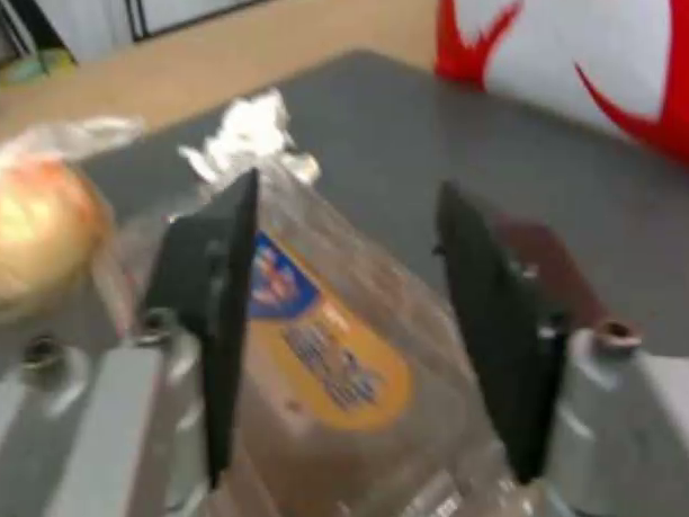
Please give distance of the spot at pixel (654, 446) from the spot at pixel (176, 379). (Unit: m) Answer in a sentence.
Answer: Measured in 3D, the distance from the spot at pixel (654, 446) to the spot at pixel (176, 379) is 0.064 m.
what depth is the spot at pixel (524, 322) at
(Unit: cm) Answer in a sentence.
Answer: The spot at pixel (524, 322) appears at a camera distance of 9.3 cm.
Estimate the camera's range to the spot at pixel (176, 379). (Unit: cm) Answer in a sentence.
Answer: Looking through the camera, the spot at pixel (176, 379) is about 7.7 cm away.
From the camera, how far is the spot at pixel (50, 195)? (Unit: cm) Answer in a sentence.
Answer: The spot at pixel (50, 195) appears at a camera distance of 28.3 cm.
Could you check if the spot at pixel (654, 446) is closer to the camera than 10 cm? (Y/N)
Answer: Y
